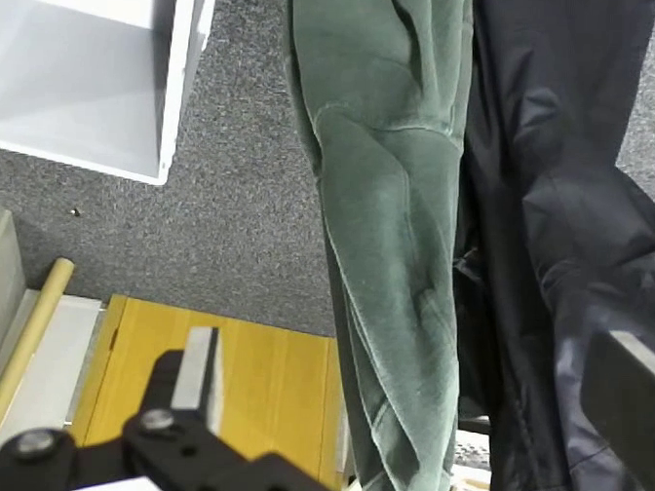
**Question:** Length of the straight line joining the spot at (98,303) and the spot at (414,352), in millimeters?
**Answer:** Best guess: 2604 millimeters.

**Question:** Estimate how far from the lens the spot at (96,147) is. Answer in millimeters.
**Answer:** Its depth is about 1243 millimeters.

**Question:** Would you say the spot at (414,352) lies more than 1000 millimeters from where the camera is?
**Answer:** No

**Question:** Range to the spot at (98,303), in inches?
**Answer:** Estimated at 111.8 inches.

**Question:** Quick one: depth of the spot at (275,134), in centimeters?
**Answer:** Approximately 210.6 centimeters.

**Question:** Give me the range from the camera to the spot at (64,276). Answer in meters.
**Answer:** Roughly 2.670 meters from the viewpoint.

